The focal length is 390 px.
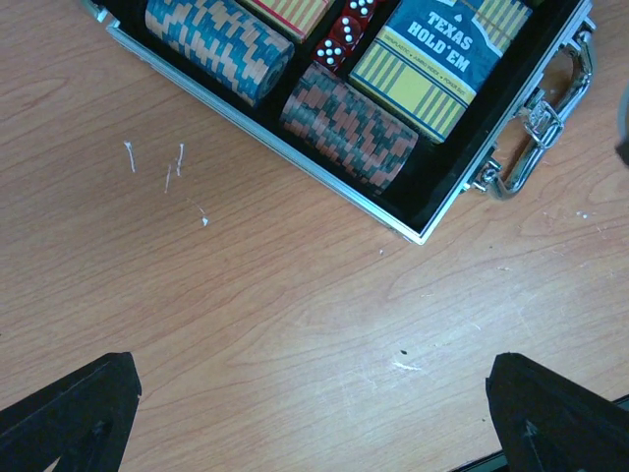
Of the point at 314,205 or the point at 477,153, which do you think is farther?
the point at 314,205

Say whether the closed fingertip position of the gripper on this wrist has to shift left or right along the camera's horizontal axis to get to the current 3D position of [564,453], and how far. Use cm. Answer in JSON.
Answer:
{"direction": "right", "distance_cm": 4.5}

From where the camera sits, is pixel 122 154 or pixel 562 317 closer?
pixel 122 154

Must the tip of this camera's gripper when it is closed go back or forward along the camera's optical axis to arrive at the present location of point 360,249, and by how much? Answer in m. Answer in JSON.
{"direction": "forward", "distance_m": 0.146}

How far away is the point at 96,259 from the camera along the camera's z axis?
23.4 cm

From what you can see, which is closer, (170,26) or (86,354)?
(170,26)

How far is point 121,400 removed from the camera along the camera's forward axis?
88 millimetres

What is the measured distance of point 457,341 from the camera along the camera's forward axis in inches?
9.78

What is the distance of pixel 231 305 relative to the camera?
23.9cm

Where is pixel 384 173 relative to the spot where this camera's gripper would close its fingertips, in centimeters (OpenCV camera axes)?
(3.8, -6.8, 10.6)

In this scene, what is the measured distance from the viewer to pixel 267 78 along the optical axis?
200mm

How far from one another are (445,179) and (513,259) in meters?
0.083

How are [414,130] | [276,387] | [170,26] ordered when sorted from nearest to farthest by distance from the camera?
[170,26] < [414,130] < [276,387]

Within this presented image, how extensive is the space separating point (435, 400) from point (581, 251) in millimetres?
137

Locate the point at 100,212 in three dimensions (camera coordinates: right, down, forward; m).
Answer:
(-0.128, -0.015, 0.232)

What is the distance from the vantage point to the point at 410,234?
21.1cm

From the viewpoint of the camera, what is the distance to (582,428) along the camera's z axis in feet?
0.206

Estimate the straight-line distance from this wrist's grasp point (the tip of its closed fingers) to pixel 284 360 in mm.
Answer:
155

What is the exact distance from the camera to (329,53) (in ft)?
0.706

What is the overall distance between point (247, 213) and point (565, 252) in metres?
0.208

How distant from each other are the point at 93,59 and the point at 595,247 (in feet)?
1.105

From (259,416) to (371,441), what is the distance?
7.5cm

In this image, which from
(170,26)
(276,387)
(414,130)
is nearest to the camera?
(170,26)

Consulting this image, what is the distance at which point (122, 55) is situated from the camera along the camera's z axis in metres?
0.227

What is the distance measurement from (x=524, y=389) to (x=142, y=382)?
22.7 cm

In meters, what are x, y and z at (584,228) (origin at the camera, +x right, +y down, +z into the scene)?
(0.179, -0.006, 0.249)

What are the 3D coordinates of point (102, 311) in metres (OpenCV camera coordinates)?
(-0.128, 0.045, 0.236)
